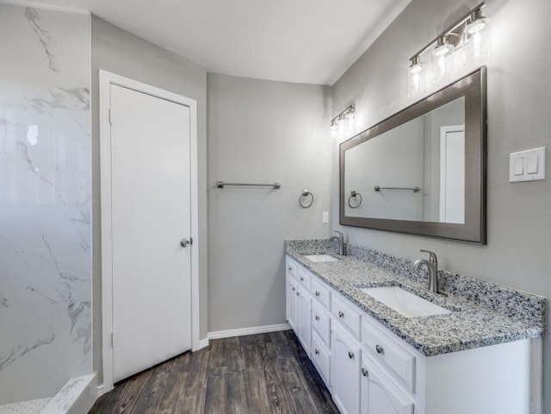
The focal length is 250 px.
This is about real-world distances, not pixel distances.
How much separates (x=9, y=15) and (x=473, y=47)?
259 cm

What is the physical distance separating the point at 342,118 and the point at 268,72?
82 centimetres

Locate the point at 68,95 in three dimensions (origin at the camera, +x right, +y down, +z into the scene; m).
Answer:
(-1.33, -0.71, 1.60)

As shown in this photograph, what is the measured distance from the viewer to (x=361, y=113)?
6.89 ft

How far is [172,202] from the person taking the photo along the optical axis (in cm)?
204

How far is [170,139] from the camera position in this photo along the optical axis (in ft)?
6.65

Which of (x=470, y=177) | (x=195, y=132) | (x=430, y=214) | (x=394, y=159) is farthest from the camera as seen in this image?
(x=195, y=132)

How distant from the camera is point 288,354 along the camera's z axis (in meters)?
2.12

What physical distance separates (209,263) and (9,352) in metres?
1.35

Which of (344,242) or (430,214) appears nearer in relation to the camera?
(430,214)

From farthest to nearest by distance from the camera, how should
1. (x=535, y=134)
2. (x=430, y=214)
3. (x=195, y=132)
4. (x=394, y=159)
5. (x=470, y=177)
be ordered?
1. (x=195, y=132)
2. (x=394, y=159)
3. (x=430, y=214)
4. (x=470, y=177)
5. (x=535, y=134)

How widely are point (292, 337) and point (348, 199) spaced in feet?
4.68

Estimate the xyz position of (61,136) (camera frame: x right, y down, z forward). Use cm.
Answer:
(-136, -44, 158)

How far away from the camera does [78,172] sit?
1617mm

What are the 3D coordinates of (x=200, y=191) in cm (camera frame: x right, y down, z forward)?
(-67, -13, 221)

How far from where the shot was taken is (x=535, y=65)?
941mm

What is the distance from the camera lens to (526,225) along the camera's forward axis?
37.9 inches

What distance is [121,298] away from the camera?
179cm

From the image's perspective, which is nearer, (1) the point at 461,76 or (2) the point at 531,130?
(2) the point at 531,130

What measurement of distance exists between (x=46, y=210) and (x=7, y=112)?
621mm

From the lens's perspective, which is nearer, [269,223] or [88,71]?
[88,71]

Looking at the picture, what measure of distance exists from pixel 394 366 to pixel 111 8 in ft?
8.22

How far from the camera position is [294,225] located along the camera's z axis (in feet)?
8.36
